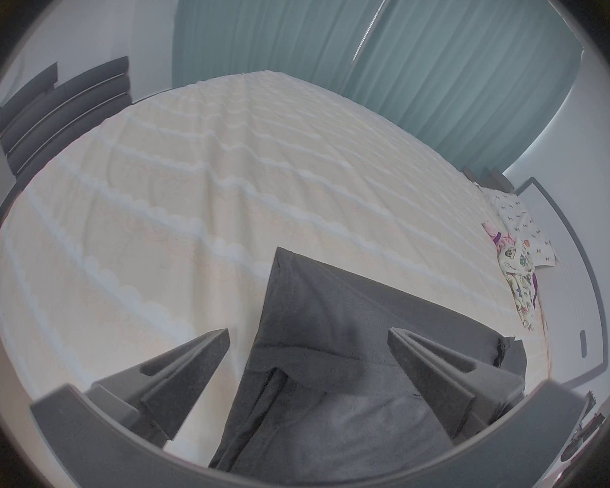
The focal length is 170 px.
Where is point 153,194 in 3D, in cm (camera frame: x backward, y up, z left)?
(-15.2, 5.5, 16.7)

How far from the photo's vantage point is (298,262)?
16.0 cm

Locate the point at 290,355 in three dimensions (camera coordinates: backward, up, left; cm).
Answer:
(-11.1, -8.0, 1.1)

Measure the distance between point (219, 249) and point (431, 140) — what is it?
5.644 ft

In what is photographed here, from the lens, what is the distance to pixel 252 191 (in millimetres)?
189

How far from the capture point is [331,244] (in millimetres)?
187

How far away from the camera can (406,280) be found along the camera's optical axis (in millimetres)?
197

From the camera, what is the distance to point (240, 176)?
197 millimetres

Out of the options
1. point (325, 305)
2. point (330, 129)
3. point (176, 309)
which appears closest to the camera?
point (176, 309)

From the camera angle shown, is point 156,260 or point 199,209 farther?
point 199,209

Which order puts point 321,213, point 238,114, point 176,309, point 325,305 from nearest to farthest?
point 176,309 → point 325,305 → point 321,213 → point 238,114

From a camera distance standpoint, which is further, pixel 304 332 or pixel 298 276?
pixel 298 276

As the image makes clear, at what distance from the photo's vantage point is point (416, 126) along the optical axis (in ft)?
3.529

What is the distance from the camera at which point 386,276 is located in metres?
0.190

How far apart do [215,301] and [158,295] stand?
47mm

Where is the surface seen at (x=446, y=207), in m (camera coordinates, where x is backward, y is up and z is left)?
(-0.393, 0.104, -0.391)

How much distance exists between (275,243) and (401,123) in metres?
1.552

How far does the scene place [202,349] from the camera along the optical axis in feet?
0.215

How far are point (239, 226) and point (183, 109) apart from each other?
35.4 centimetres

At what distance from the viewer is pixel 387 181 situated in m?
0.322

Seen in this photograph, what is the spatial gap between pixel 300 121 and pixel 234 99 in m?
0.189

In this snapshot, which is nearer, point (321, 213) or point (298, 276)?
point (298, 276)

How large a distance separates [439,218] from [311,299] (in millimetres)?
368
